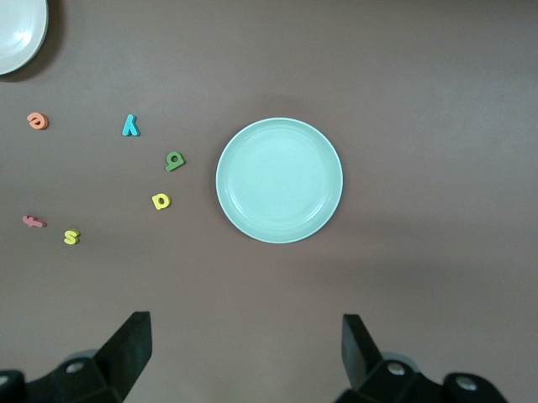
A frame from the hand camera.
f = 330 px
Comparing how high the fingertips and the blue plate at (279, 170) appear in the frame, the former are lower.
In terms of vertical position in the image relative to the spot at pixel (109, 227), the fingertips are further down.
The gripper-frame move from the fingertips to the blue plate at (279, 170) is 0.028 m to the right, 0.070 m up and 0.373 m forward.
